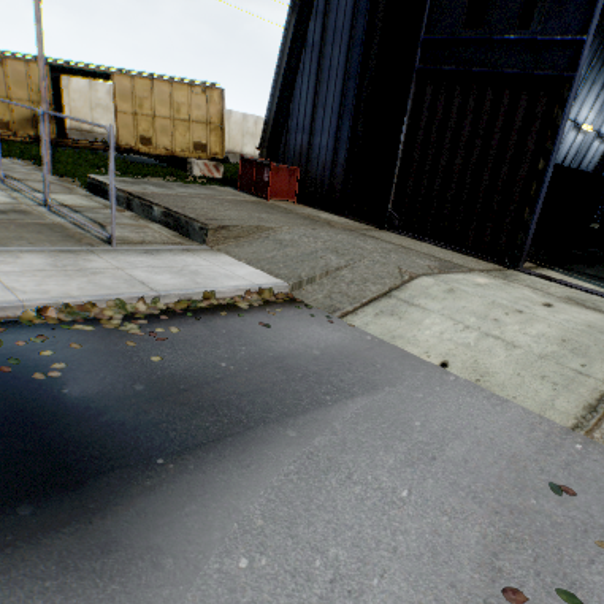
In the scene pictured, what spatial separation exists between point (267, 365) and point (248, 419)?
1465mm

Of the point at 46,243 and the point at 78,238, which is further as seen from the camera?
the point at 78,238

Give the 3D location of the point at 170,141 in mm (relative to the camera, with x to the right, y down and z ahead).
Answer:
(-6444, -7820, 28203)

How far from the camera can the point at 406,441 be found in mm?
5278

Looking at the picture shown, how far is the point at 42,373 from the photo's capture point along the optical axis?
581 centimetres

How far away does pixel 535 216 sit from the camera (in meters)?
12.3

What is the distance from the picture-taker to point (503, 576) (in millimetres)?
3491

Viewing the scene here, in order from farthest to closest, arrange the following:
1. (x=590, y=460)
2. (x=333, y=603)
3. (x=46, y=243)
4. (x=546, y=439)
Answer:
(x=46, y=243), (x=546, y=439), (x=590, y=460), (x=333, y=603)

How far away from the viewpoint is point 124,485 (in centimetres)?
413

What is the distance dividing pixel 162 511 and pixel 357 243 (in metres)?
9.74

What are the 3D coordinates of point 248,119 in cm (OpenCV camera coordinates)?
(-381, -1355, 4220)

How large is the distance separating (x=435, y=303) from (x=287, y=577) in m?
6.72

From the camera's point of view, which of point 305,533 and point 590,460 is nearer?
point 305,533

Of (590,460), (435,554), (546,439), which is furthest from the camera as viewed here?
(546,439)

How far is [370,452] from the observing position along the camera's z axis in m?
4.99

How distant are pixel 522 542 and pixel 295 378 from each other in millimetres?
3421

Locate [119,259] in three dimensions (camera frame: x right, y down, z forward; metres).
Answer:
(-3.31, -0.70, 10.07)

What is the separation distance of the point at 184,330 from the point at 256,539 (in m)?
4.36

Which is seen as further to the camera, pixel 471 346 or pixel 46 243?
pixel 46 243

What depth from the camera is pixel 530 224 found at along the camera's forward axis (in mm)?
12357

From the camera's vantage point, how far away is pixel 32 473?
417 centimetres

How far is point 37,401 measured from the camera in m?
5.24

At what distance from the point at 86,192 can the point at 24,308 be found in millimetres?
10608
